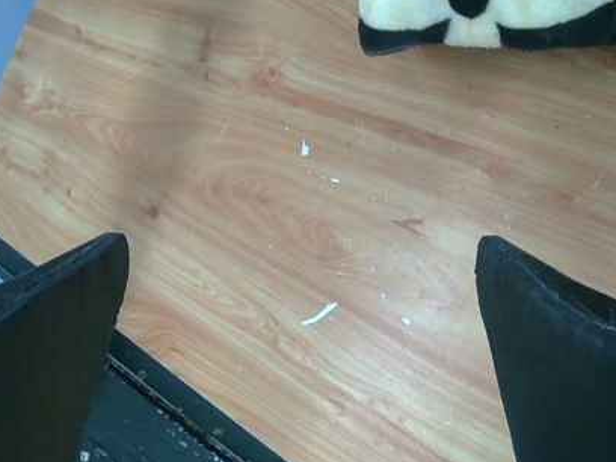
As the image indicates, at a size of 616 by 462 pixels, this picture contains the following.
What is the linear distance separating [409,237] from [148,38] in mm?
371

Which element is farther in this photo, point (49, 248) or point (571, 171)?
point (49, 248)

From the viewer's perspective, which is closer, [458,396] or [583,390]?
[583,390]

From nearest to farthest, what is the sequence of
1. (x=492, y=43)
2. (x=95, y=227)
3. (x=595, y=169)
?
(x=492, y=43), (x=595, y=169), (x=95, y=227)

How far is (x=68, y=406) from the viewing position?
0.397ft

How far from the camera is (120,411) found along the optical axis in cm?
55.9

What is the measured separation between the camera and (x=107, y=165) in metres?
0.619

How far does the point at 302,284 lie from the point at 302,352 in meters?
0.053

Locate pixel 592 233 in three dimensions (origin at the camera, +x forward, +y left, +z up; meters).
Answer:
(0.375, -0.184, -0.001)

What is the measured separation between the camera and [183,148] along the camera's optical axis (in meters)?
0.567

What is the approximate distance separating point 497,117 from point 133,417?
408 millimetres

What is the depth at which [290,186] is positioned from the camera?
498mm

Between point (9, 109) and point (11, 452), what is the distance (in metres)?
0.731

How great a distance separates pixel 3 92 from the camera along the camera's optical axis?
739 mm

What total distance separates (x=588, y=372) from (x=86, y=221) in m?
0.599

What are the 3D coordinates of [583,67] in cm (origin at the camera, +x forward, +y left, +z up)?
(39.0, -19.1, 11.3)

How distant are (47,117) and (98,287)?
2.053 feet

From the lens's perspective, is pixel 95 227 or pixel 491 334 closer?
pixel 491 334

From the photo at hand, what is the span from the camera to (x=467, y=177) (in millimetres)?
421

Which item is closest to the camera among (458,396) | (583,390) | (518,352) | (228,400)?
(583,390)

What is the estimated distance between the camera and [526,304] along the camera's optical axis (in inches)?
4.52

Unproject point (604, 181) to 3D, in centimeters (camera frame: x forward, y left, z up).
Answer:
(37.4, -19.4, 3.2)

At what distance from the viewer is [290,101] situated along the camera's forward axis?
0.511 m
